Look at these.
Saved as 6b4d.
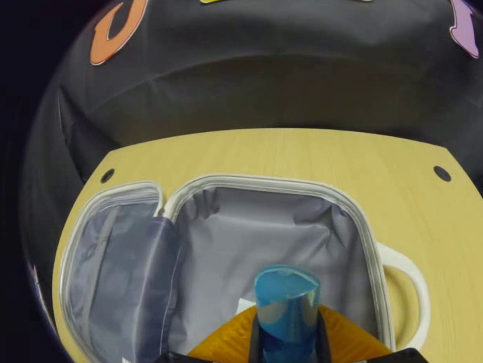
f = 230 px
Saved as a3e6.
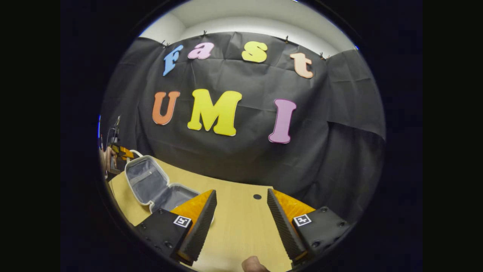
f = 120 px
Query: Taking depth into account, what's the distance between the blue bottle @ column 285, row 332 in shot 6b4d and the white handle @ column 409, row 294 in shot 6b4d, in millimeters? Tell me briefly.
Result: About 226 mm, straight-line.
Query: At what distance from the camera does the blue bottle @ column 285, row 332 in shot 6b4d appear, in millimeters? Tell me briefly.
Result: 86 mm from the camera.
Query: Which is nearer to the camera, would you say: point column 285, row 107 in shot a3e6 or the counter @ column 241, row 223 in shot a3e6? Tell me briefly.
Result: The counter @ column 241, row 223 in shot a3e6, I think.
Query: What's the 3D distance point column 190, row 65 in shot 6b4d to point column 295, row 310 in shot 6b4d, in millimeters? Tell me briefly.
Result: Straight line: 539 mm.
